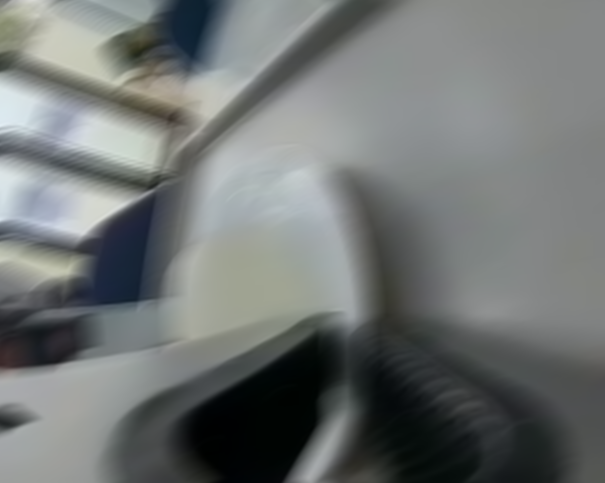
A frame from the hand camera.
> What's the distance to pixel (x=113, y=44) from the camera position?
284.0 cm
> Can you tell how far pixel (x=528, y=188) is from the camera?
8.5 cm
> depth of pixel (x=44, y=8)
278.4 cm
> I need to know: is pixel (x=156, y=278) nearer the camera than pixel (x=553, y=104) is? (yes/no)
no
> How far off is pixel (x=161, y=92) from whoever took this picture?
317.0 cm
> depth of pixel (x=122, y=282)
50.0 cm
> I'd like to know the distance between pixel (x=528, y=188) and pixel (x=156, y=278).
30.4 cm
